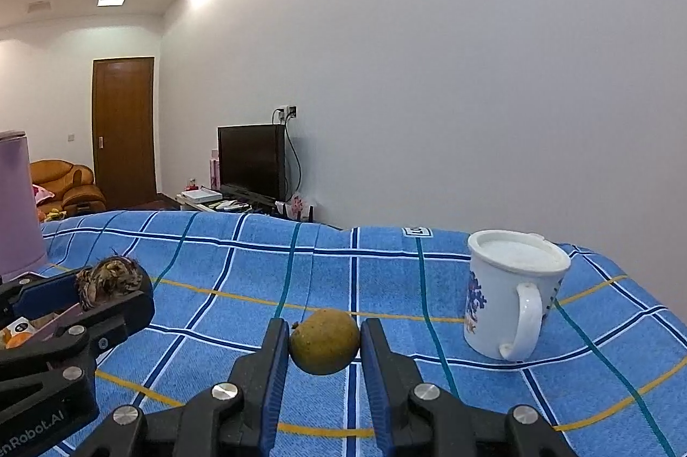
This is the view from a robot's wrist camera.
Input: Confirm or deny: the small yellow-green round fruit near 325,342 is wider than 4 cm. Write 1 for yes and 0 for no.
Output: 0
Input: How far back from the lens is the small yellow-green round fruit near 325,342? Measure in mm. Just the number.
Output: 112
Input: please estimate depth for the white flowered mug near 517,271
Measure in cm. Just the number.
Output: 22.4
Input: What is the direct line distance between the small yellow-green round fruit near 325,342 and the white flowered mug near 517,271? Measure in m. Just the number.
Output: 0.188
